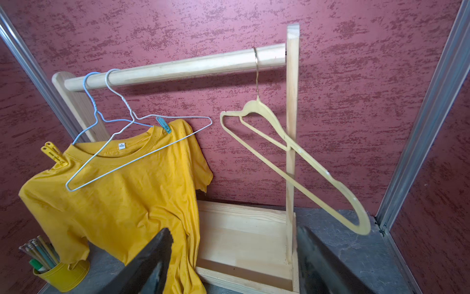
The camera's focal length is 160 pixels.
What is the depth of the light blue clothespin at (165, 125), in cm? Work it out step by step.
Actual size ≈ 5.6 cm
Edges: (158, 116), (170, 132)
Size in the image = sqrt((170 - 158)^2 + (132 - 116)^2) = 20 px
Distance = focal length * actual size / size in the image = 160 * 5.6 / 20 = 44.8 cm
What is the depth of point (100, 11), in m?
0.446
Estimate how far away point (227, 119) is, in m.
0.529
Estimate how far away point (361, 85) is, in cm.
40.5
